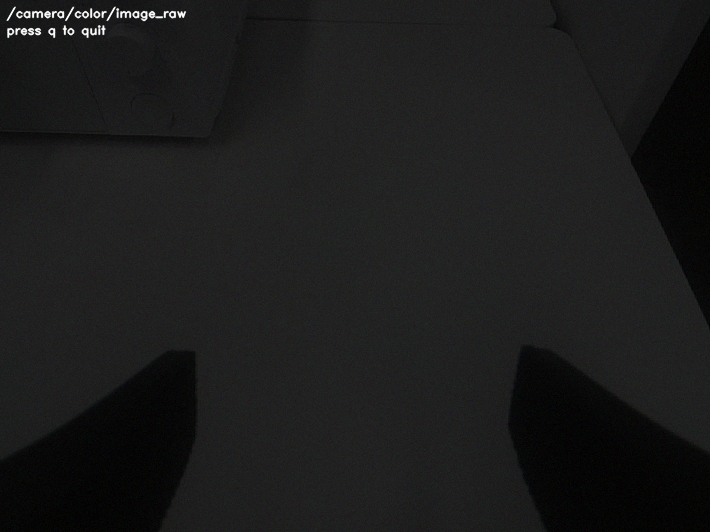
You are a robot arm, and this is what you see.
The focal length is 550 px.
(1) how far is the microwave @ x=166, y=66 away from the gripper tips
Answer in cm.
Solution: 40.8 cm
